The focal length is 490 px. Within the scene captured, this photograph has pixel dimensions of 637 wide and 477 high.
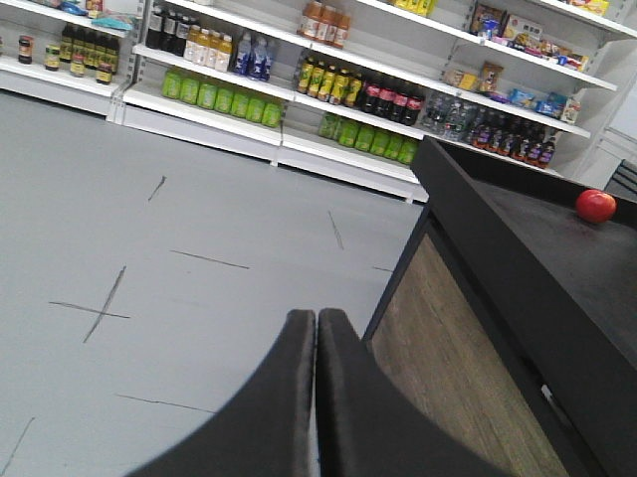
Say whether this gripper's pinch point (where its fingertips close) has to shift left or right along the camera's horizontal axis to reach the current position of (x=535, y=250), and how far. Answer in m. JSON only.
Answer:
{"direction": "right", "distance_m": 0.362}

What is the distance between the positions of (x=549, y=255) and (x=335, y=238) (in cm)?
143.3

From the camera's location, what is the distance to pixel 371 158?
3.229 m

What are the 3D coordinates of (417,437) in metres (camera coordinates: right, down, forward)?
(0.014, 0.029, 0.067)

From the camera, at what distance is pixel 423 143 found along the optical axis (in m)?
1.302

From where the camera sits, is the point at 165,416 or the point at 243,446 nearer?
the point at 243,446

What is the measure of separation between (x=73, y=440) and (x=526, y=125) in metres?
3.109

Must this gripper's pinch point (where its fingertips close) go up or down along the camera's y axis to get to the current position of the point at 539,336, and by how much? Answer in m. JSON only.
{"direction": "down", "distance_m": 0.142}

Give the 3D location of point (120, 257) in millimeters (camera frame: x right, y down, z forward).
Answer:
(-682, 123, 1725)

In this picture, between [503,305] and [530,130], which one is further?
[530,130]

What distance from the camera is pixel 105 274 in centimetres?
161.8

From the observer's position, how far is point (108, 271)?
5.383 feet

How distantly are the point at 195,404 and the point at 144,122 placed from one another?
199.1 centimetres

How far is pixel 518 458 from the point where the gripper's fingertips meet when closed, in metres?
0.859

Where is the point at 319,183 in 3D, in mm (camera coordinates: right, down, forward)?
(19, -240, 2992)

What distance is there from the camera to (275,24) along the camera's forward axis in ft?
9.931

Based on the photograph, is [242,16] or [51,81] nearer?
[51,81]

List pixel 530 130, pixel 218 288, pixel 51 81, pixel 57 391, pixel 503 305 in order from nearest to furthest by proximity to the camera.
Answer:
pixel 503 305, pixel 57 391, pixel 218 288, pixel 51 81, pixel 530 130

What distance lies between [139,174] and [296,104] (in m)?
1.265

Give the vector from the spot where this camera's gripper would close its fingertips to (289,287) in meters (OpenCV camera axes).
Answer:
(-0.107, 0.221, 1.773)

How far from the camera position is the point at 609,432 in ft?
1.962

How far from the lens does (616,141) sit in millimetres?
2693

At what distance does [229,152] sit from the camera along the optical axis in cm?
297.0

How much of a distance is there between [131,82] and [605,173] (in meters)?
2.810

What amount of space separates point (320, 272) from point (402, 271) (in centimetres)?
67.5

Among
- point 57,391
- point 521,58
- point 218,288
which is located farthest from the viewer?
point 521,58

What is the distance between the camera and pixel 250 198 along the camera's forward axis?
2.493 m
